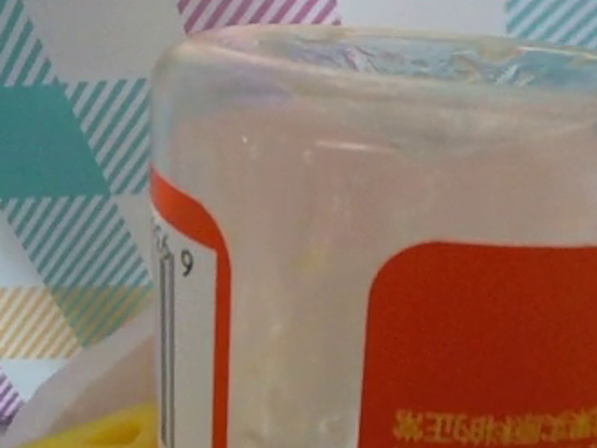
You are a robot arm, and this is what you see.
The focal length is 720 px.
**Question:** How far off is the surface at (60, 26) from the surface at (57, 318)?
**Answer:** 26.9 cm

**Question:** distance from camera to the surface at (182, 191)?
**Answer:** 6.2 cm

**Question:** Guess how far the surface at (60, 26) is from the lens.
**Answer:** 41.0 cm

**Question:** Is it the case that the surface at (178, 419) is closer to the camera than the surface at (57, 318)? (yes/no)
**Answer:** yes

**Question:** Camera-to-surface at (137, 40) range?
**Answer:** 40.7 cm

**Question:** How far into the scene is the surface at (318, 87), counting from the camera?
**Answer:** 5.6 cm

